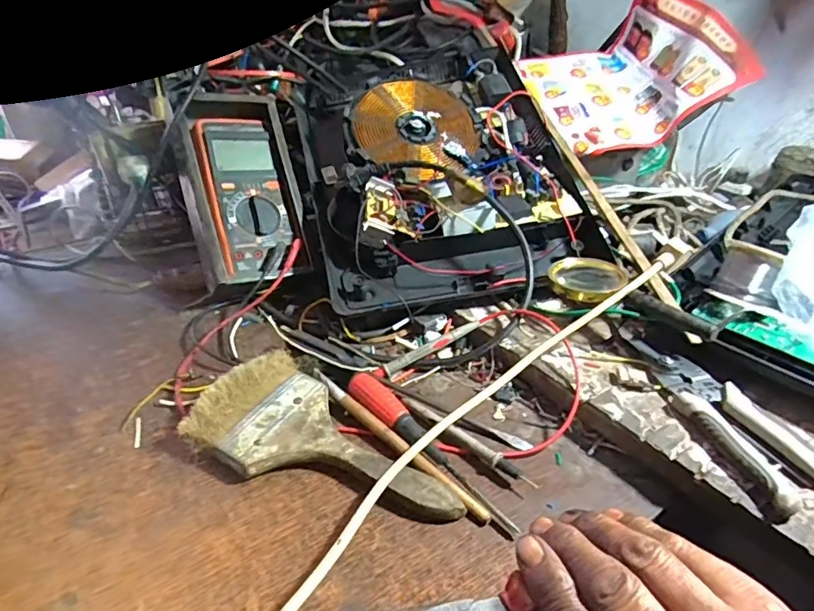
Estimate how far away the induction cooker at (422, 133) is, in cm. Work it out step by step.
Edges: (322, 248), (610, 248)
Actual size across the view: about 31.4 cm
Size in the image = 610 - 322 = 288 px
Focal length: about 520 px
Distance = focal length * actual size / size in the image = 520 * 31.4 / 288 = 56.7 cm
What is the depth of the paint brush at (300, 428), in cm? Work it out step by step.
Edges: (225, 373), (450, 522)
Actual size across the view: about 19.0 cm
Size in the image = sqrt((450 - 225)^2 + (522 - 373)^2) = 270 px
Distance = focal length * actual size / size in the image = 520 * 19.0 / 270 = 36.6 cm
